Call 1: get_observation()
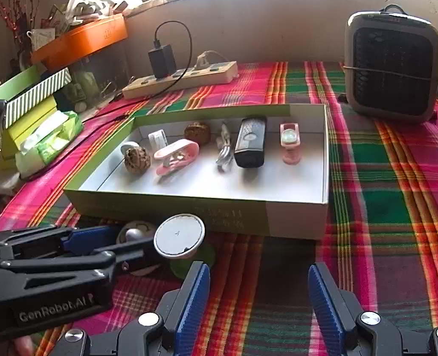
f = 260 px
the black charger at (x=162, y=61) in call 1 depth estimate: 19.9 in
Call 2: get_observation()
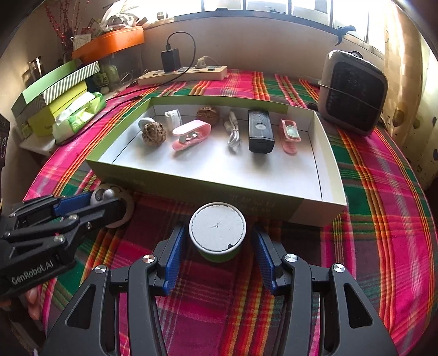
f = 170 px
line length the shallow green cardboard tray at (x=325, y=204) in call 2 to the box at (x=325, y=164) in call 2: 2.5 in
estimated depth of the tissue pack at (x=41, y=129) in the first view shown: 15.6 in
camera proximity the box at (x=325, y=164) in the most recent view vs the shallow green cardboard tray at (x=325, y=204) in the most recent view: The shallow green cardboard tray
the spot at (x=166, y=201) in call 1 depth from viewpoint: 7.3 in
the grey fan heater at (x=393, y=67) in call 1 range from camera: 8.9 in
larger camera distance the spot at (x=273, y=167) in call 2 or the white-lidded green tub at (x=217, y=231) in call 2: The spot at (x=273, y=167) in call 2
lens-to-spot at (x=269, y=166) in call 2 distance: 6.5 in
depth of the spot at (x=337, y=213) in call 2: 4.0 in
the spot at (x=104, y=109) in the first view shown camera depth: 22.1 in
